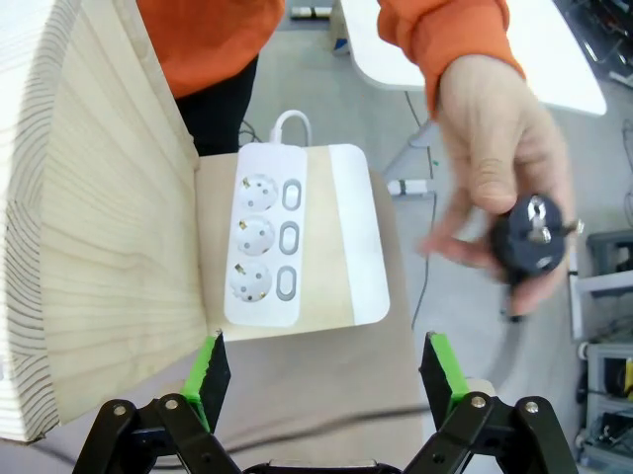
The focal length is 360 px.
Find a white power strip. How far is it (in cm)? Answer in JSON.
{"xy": [262, 288], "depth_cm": 31.4}
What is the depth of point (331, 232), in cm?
37.2
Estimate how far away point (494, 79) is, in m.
0.17
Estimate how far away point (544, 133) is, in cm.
16.9
